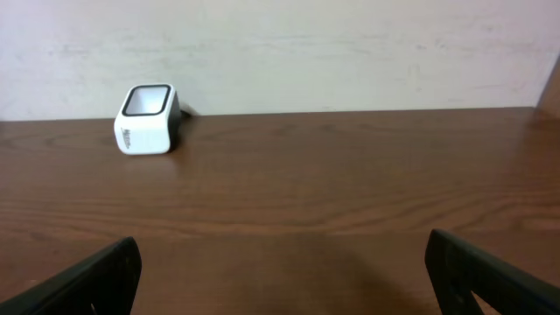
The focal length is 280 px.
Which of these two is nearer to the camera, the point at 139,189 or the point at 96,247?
the point at 96,247

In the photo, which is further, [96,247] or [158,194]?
[158,194]

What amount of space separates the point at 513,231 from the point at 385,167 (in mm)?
165

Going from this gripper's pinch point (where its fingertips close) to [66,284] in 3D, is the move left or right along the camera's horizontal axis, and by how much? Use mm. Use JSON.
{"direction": "left", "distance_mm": 49}

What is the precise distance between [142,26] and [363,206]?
0.501 meters

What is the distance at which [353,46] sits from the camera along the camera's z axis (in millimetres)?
544

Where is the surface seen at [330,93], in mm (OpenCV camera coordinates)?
(110, -131, 591)

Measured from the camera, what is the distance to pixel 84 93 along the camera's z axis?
591 millimetres

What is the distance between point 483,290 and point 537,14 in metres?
0.684

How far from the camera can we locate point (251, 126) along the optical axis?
564mm

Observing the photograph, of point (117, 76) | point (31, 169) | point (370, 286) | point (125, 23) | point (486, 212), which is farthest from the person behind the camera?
point (117, 76)

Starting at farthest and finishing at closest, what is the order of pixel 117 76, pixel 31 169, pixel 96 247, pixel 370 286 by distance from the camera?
1. pixel 117 76
2. pixel 31 169
3. pixel 96 247
4. pixel 370 286

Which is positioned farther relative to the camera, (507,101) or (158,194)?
(507,101)

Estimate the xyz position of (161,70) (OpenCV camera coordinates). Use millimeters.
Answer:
(-233, -172, 567)

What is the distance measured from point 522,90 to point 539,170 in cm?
27.7

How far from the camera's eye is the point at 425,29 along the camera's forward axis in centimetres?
52.8

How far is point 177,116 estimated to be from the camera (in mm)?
527

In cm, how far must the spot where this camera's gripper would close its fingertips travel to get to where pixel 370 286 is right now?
20.6

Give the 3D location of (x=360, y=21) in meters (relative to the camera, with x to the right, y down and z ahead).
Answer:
(0.154, -0.249, 0.521)

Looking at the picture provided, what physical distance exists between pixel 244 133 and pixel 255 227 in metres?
0.245

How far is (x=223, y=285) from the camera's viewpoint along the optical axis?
10.54 inches

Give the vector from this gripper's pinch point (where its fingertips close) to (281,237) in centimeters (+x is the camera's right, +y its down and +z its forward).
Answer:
(0.4, 5.6, 22.2)

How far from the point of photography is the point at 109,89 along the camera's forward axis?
586mm

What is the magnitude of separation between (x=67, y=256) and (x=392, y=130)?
1.705 ft

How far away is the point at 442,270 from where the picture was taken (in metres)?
0.086

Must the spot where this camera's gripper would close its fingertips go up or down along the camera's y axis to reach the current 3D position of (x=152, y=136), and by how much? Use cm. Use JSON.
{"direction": "up", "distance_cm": 6.6}

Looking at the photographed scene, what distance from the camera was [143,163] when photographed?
0.459 m
